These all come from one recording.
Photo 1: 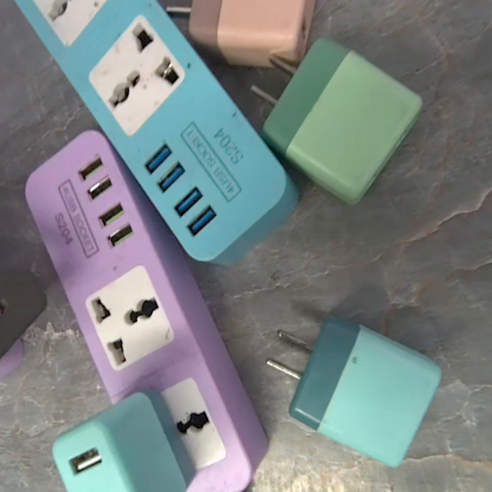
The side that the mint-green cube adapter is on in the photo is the right.
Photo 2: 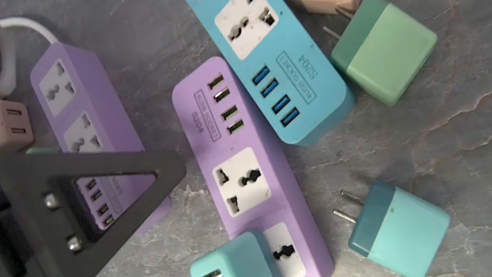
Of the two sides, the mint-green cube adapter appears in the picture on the right.
